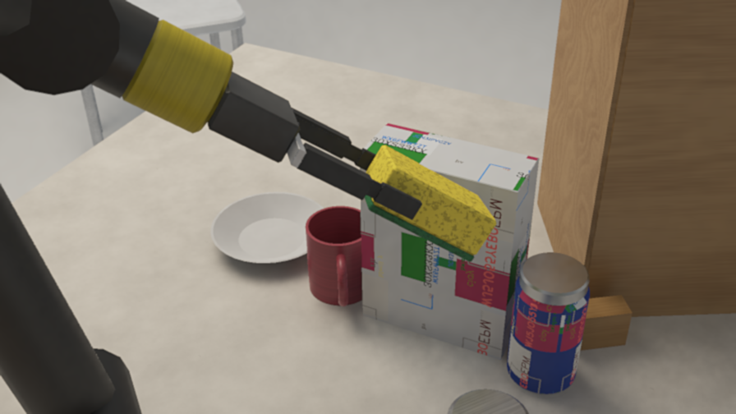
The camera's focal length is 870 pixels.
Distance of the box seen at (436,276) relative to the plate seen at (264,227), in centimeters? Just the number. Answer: 29.2
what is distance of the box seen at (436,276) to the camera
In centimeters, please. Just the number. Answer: 87.3
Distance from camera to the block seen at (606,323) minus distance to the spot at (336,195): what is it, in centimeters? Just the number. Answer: -25.7
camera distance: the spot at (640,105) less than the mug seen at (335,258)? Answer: yes
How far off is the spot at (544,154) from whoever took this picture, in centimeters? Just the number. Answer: 107.3
